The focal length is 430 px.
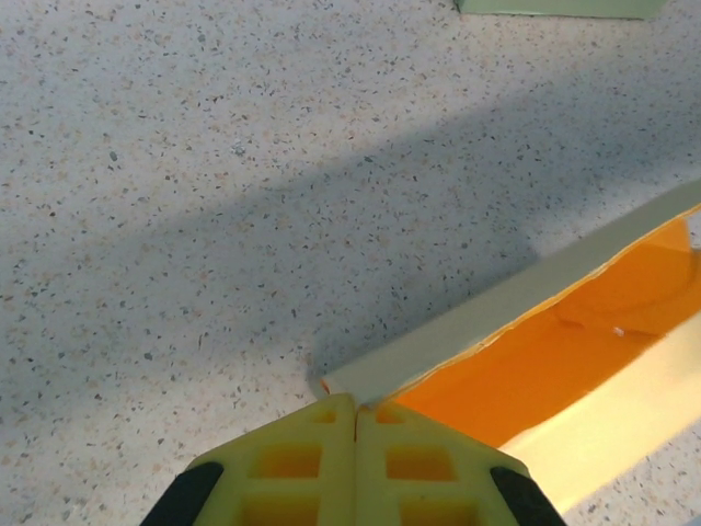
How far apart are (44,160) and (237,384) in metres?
0.150

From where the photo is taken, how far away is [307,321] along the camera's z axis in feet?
0.729

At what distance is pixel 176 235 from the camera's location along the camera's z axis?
0.719 ft

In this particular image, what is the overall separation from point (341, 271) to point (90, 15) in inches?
7.81

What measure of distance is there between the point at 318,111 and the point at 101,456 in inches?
8.18

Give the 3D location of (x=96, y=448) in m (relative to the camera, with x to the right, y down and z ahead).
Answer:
(-0.117, 0.086, 0.194)

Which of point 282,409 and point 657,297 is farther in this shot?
point 282,409

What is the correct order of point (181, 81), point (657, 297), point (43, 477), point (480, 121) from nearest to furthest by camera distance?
point (657, 297) < point (43, 477) < point (181, 81) < point (480, 121)

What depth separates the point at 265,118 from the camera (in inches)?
9.45

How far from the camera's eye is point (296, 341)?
0.219 meters

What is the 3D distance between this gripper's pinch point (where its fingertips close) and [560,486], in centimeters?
8.2

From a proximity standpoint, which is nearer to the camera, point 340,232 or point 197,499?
point 197,499

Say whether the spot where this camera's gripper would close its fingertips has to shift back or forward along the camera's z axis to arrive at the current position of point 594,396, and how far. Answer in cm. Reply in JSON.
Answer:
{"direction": "forward", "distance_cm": 3.6}

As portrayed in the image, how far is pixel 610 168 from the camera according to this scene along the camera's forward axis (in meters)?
0.275

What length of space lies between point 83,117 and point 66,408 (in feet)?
0.480

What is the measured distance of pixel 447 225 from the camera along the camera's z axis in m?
0.247

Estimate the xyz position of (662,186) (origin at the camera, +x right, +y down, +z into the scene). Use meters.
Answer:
(0.207, -0.050, 0.280)

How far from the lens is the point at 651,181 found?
0.914 feet

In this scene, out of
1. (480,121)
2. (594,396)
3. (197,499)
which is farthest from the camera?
(480,121)

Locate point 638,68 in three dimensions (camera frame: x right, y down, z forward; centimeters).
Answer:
(20.2, -13.6, 29.6)

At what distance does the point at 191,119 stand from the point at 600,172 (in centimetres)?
25.3

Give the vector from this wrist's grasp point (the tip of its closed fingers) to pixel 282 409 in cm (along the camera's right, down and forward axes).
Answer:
(-3.5, 3.9, 11.8)

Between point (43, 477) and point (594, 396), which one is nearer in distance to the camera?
point (594, 396)

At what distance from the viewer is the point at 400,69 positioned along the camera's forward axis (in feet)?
0.859

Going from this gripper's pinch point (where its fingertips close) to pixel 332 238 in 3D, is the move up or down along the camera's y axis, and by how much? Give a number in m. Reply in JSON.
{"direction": "up", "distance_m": 0.047}

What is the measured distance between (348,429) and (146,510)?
172mm

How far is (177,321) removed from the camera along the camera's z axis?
0.211 m
